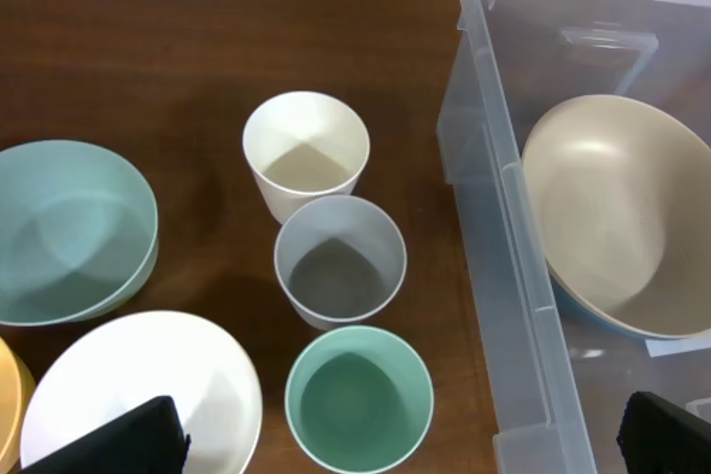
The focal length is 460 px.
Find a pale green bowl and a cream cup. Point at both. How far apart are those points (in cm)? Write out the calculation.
Pale green bowl: pixel (44, 226), depth ≈ 31.2 cm
Cream cup: pixel (307, 149), depth ≈ 34.7 cm
Offset across the image ≈ 18.3 cm
Depth offset = 34.7 − 31.2 = 3.5 cm
Straight-line distance = √(offset across the image² + depth offset²) = √(18.3² + 3.5²) = 18.6 cm
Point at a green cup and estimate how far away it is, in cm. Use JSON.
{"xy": [359, 398], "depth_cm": 31.7}
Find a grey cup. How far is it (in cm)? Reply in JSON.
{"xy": [341, 263], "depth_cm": 34.6}
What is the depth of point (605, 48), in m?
0.371
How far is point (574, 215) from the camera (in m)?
0.395
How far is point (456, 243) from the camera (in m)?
0.381
